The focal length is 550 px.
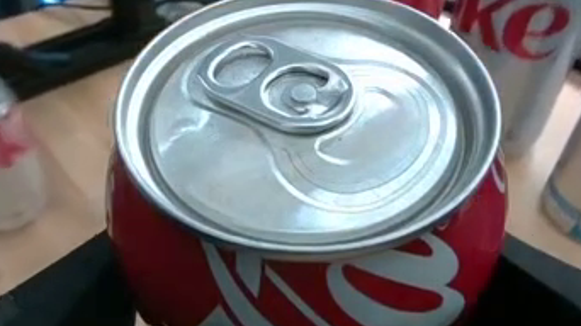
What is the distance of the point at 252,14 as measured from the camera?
0.310 ft

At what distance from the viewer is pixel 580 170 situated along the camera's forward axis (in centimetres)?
26.3

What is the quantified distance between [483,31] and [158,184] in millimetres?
239

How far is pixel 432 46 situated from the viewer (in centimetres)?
9.0

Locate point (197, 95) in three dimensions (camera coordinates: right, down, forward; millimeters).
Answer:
(-14, -10, 84)

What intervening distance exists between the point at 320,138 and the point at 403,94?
0.61 inches

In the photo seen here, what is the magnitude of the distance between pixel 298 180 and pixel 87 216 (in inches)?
17.19

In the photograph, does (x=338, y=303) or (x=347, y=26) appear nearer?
(x=338, y=303)

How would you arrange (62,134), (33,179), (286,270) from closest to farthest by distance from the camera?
(286,270) → (33,179) → (62,134)

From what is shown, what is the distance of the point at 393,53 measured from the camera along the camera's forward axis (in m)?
0.090

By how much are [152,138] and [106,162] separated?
470 mm

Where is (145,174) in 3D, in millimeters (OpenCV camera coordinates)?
(-20, 2, 76)

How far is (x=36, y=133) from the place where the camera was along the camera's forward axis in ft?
1.801

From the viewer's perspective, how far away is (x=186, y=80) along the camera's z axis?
0.283 ft

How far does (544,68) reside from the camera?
0.913 ft

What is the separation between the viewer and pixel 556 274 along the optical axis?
83mm

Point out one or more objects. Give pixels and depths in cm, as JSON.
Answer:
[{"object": "Diet Coke can", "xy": [535, 11], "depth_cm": 25.6}, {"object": "red cola can", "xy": [311, 197], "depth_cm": 7.4}]

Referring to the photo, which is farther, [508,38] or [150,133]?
[508,38]
